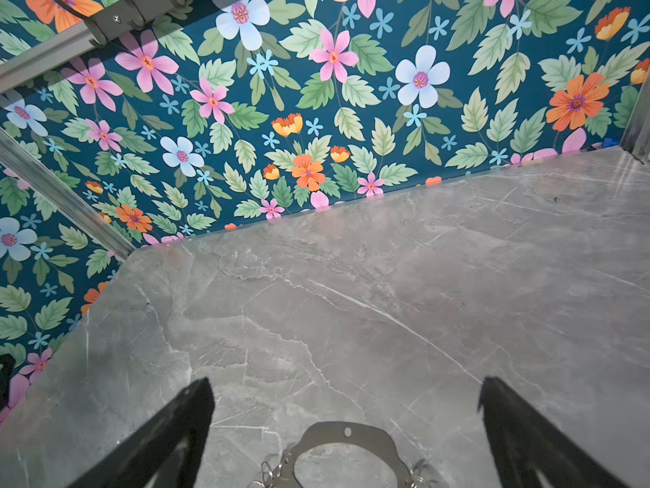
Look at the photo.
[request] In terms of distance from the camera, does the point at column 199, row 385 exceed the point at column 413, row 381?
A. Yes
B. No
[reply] B.
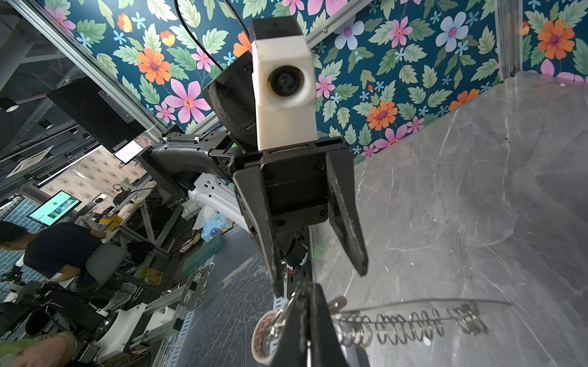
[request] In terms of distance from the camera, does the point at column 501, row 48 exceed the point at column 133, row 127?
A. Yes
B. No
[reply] B.
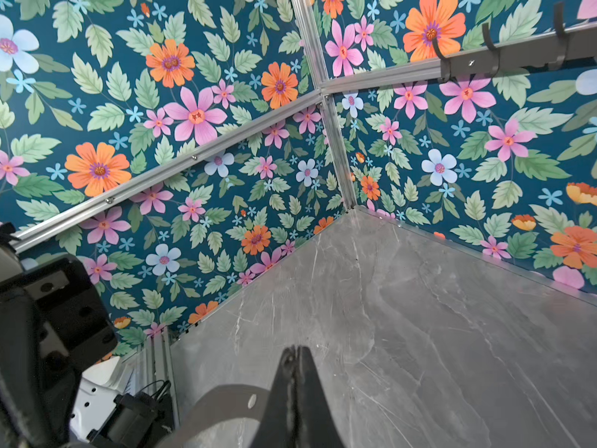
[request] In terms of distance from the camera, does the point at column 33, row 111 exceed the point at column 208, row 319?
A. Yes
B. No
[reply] B.
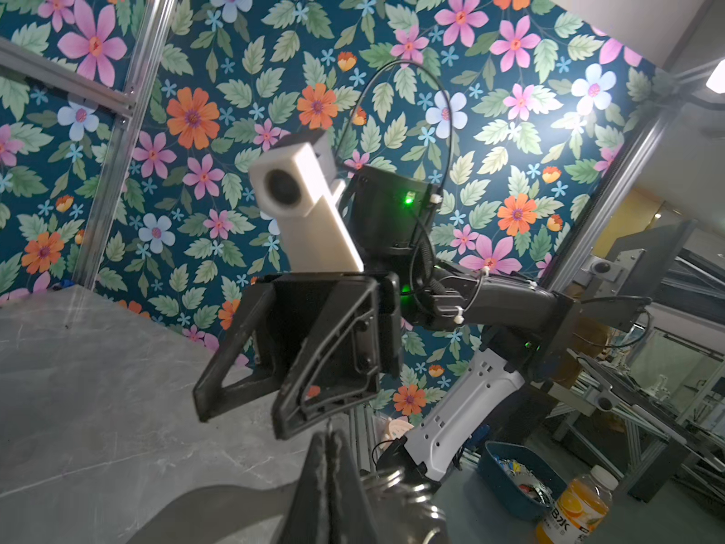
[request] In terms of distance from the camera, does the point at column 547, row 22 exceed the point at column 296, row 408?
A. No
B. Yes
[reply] B.
